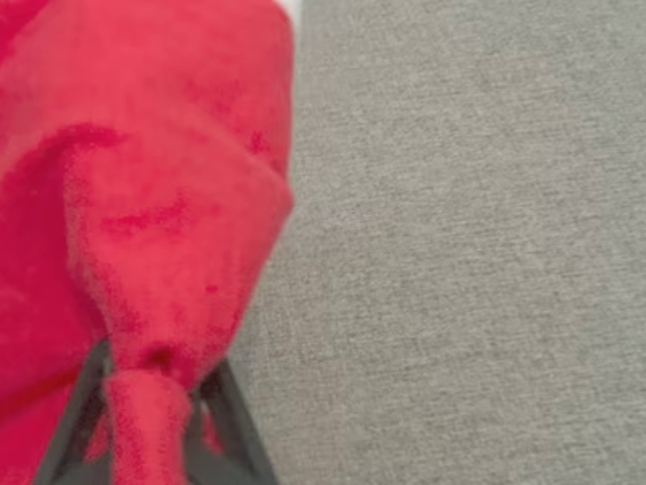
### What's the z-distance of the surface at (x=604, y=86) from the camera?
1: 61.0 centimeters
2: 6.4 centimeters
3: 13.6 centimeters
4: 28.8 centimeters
4

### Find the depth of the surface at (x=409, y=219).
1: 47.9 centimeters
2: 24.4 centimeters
2

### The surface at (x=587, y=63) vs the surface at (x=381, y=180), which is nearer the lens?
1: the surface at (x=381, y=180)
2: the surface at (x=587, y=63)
1

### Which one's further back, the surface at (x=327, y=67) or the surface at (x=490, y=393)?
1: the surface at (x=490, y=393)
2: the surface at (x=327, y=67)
2

